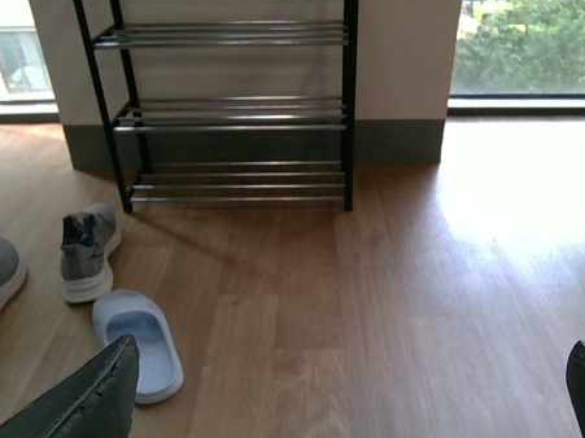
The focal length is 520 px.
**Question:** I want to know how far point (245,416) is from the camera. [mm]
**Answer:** Looks like 687 millimetres.

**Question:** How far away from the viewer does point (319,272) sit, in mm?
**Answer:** It's roughly 947 millimetres from the lens.

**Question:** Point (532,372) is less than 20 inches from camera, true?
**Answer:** no

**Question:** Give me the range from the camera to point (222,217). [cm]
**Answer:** It's roughly 113.2 centimetres from the lens.

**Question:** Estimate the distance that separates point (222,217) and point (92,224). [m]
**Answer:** Just about 0.294 metres.

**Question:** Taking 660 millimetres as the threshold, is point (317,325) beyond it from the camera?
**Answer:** yes

